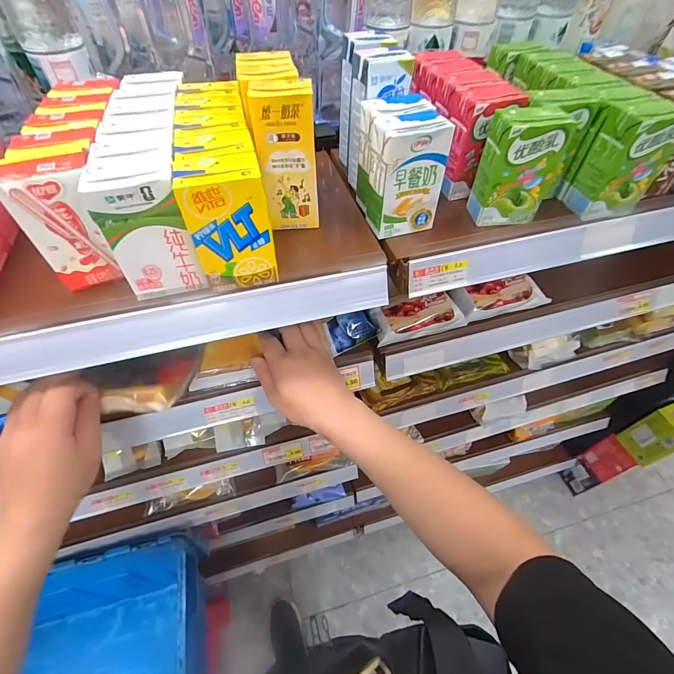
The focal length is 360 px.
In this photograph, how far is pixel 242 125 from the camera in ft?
1.060

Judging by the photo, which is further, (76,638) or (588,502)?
(588,502)

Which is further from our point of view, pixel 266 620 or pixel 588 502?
pixel 588 502

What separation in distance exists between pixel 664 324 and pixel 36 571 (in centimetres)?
108.8

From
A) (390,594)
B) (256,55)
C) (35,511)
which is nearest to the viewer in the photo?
(35,511)

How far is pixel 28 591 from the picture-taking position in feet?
1.041

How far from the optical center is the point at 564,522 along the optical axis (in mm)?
1456

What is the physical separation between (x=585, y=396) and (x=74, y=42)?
1.250 metres

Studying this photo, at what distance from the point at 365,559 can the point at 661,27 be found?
163.0cm

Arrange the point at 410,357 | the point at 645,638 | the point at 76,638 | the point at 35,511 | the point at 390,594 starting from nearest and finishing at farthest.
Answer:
the point at 645,638, the point at 35,511, the point at 410,357, the point at 76,638, the point at 390,594

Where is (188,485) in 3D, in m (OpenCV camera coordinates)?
(-0.255, 0.254, 0.619)

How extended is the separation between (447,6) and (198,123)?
15.35 inches

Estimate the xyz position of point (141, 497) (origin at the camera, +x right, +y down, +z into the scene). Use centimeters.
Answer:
(-32.9, 27.1, 61.0)

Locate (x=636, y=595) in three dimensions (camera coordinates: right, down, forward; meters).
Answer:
(1.037, 0.894, 1.252)

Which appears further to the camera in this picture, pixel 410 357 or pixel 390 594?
pixel 390 594

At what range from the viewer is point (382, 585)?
4.367 ft

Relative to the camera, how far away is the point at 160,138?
0.309 metres

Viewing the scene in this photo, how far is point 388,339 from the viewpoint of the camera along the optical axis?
0.500 metres

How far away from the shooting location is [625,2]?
0.539 meters

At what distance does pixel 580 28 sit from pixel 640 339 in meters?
0.595

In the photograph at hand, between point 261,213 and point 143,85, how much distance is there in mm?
247

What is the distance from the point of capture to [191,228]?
28.5cm

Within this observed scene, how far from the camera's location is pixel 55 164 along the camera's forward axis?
0.914ft
